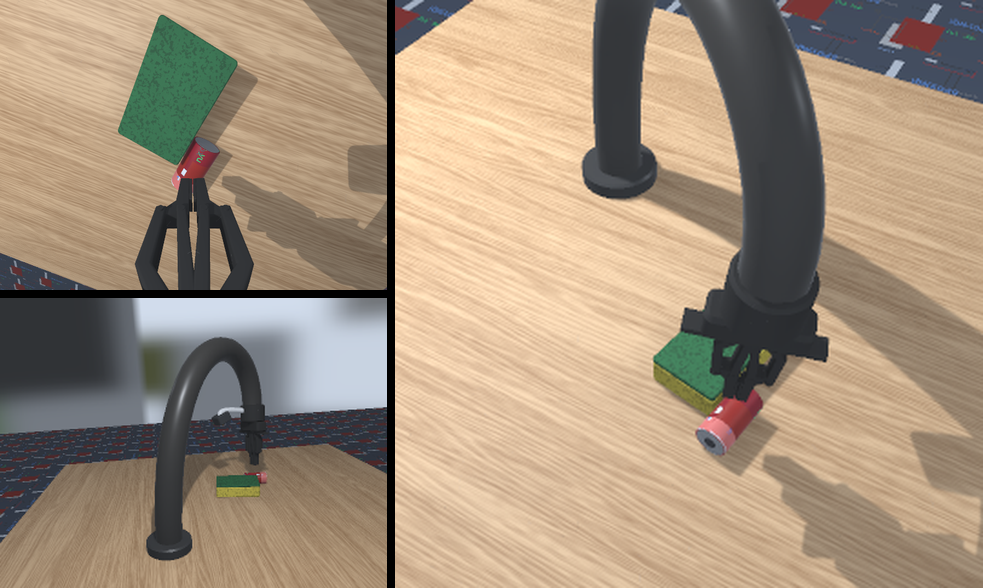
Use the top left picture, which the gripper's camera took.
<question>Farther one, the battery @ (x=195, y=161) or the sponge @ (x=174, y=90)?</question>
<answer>Farther: the battery</answer>
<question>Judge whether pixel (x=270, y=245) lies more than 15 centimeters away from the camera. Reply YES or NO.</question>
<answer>YES</answer>
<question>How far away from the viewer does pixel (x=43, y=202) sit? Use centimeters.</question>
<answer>Pixel (x=43, y=202) sits about 26.6 centimeters away.</answer>
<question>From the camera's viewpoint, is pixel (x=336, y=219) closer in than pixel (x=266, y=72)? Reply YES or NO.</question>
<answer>NO</answer>
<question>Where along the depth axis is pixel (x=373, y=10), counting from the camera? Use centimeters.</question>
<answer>Close to 14.1 centimeters.</answer>
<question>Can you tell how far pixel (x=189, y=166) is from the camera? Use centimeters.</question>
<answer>Looks like 17.3 centimeters.</answer>
